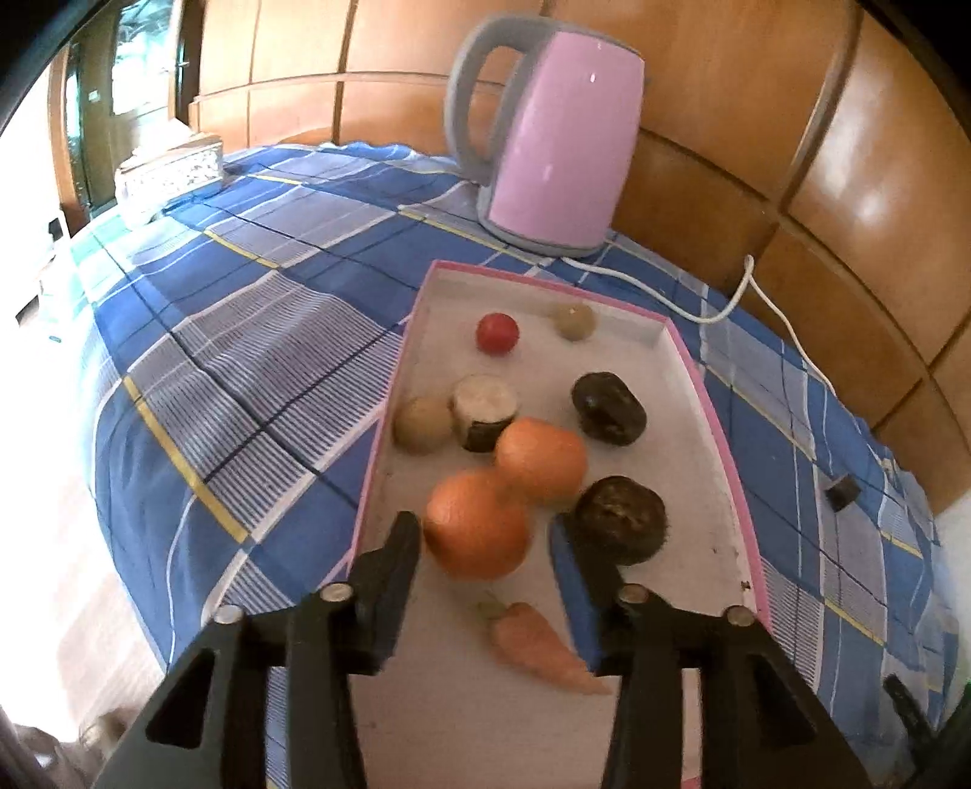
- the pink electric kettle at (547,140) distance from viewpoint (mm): 259
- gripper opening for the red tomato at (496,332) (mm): 27
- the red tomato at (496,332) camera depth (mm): 220
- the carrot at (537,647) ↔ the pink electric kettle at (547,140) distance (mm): 364
